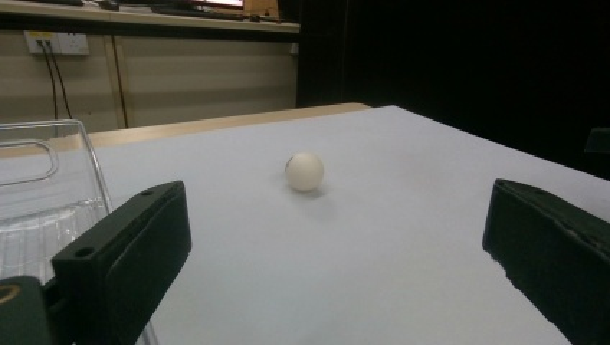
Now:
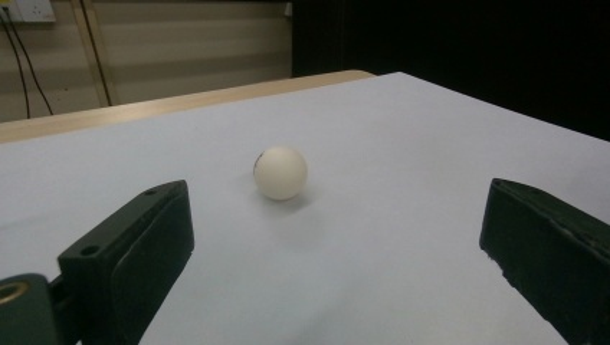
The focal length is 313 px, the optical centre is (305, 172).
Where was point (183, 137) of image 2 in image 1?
[225, 148]
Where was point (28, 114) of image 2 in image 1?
[55, 133]
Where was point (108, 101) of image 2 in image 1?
[126, 124]
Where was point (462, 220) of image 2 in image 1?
[436, 210]
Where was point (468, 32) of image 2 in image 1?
[454, 74]
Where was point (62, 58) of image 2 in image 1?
[90, 85]
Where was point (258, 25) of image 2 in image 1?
[266, 61]
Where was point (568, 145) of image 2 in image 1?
[526, 165]
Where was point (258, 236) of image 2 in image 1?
[290, 213]
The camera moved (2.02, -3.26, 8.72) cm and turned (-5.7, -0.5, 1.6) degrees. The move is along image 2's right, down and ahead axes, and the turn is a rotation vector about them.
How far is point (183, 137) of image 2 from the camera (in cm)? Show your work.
Match in image 1: (225, 148)
Lens distortion: small
Corrected for the turn = (225, 148) rotated by (5.7, 0.5, -1.6) degrees = (226, 119)
Parallax in x = 226 - 183 = 43 px
Pixels from centre = 226 - 305 = -79 px
Depth = (focal length * move right - pixels from centre * move ahead) / parallax = (313 * 2.02 - (-79) * 8.72) / 43 = (632.26 - (-688.88)) / 43 = 1321.14 / 43 = 30.7 cm
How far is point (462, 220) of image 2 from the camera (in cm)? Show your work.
Match in image 1: (436, 210)
Lens distortion: small
Corrected for the turn = (436, 210) rotated by (5.7, 0.5, -1.6) degrees = (439, 175)
Parallax in y = 175 - 220 = -45 px
Pixels from centre = 175 - 172 = 3 px
Depth = (focal length * move down - pixels from centre * move ahead) / parallax = (313 * (-3.26) - 3 * 8.72) / (-45) = (-1020.38 - 26.16) / (-45) = -1046.54 / (-45) = 23.3 cm
